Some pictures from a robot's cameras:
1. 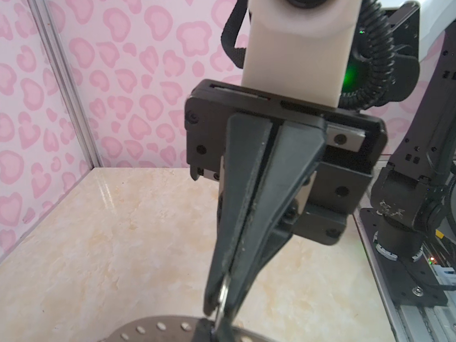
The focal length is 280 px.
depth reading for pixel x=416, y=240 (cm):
45
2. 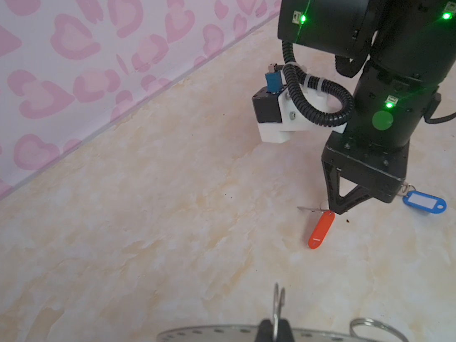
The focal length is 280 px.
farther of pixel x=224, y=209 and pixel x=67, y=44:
pixel x=67, y=44
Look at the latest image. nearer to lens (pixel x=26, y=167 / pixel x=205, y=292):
pixel x=205, y=292
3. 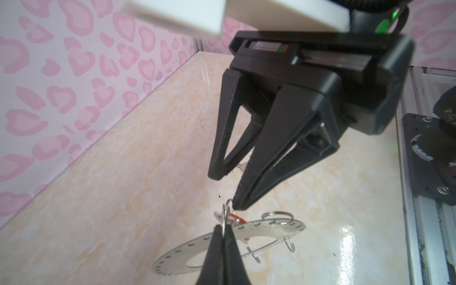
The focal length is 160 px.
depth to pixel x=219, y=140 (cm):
12
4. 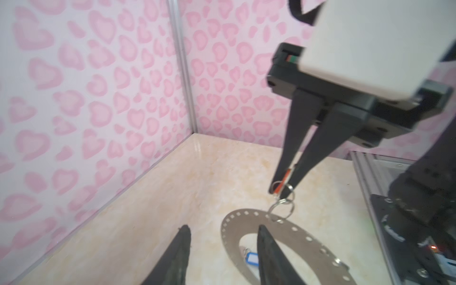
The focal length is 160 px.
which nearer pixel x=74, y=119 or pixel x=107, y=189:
pixel x=74, y=119
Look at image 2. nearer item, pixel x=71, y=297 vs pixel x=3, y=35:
pixel x=71, y=297
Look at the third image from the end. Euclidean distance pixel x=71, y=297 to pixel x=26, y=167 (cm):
25
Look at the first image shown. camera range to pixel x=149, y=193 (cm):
70
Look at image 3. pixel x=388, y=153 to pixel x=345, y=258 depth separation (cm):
9
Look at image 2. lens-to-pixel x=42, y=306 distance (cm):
36
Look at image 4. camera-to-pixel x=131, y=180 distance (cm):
61
